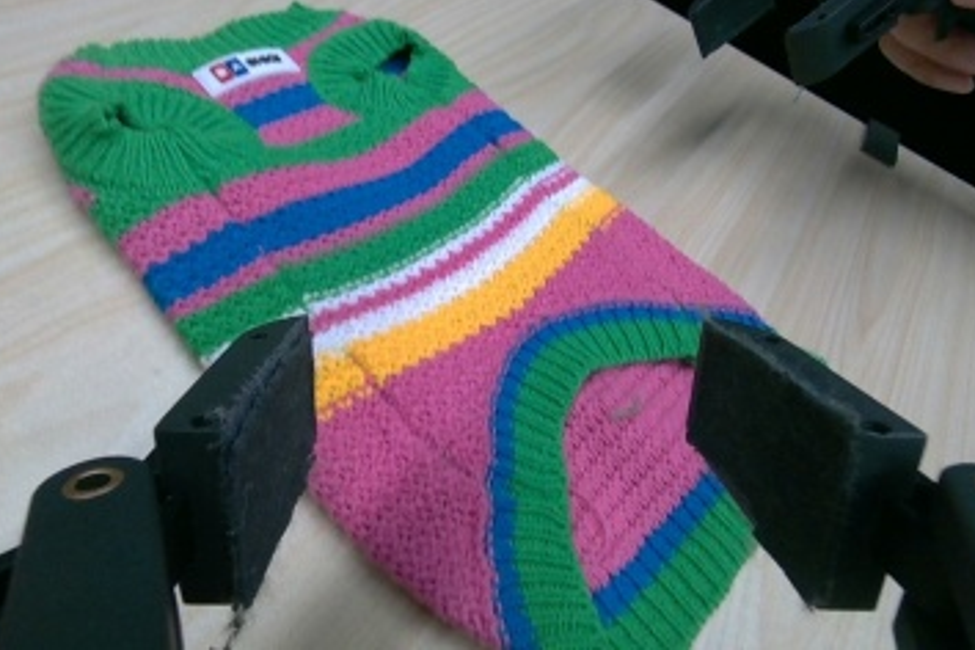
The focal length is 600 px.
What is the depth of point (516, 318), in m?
0.189
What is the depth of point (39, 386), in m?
0.145
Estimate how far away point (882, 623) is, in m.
0.167
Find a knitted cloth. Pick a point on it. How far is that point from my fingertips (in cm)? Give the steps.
Where the fingertips would meet: pixel (506, 353), depth: about 11.2 cm
Knitted cloth: pixel (304, 174), depth: about 19.4 cm
Forward = object depth - fingertip depth = 19.4 - 11.2 = 8.2 cm
Right of the fingertips: about -5.8 cm
Down from the fingertips: about -5.3 cm
Straight-line distance = sqrt(forward^2 + right^2 + down^2) = sqrt(8.2^2 + (-5.8)^2 + (-5.3)^2) = 11.4 cm
